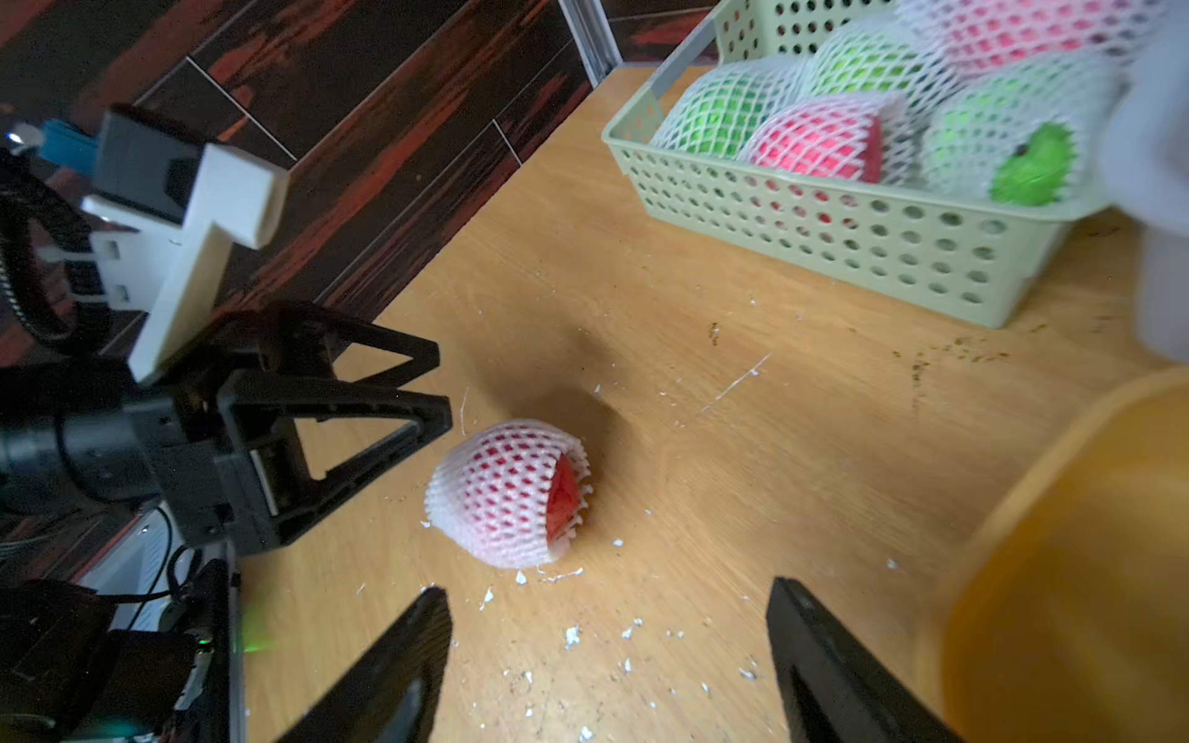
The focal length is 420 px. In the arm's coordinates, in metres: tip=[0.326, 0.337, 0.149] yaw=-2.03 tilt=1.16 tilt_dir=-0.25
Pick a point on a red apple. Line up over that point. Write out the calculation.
Red apple: pixel (564, 498)
Going straight down, the gripper lands at: (731, 658)
Error right in the image ≈ -0.072 m
Error up in the image ≈ 0.069 m
Image right, in the arm's axes = (cos(yaw), sin(yaw)) = (cos(-2.03), sin(-2.03)) = (-0.443, -0.896)
Image up, in the arm's axes = (-sin(yaw), cos(yaw)) = (0.896, -0.443)
Move = error right × image right + error up × image up = -0.072 × (-0.443, -0.896) + 0.069 × (0.896, -0.443) = (0.094, 0.034) m
Target = tip + move = (0.326, 0.337) + (0.094, 0.034) = (0.420, 0.371) m
Distance to move = √(0.094² + 0.034²) = 0.100 m
Lined up before the move (within 0.02 m)? 0.100 ≥ 0.02, so no
